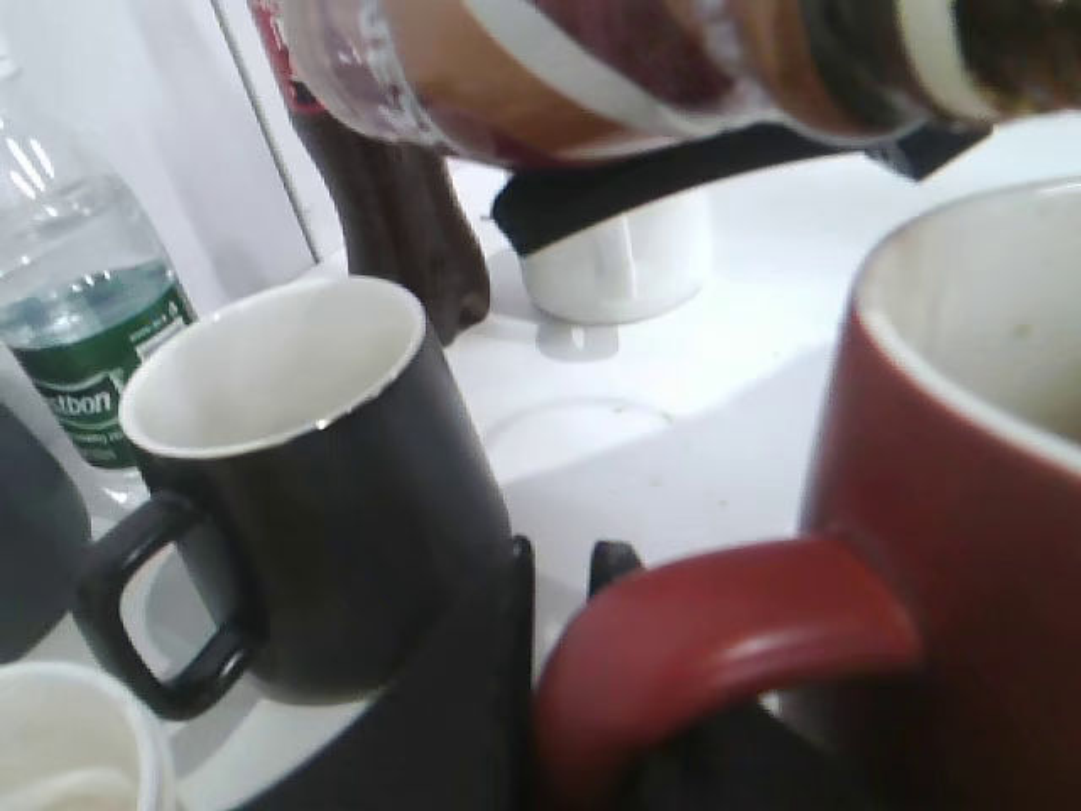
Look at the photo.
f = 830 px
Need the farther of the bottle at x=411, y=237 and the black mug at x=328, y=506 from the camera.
the bottle
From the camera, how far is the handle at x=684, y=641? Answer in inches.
around 2.6 in
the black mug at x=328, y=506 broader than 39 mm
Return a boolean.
true
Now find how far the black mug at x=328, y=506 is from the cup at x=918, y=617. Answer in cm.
around 13.7 cm
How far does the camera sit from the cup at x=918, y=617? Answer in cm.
around 6.9 cm
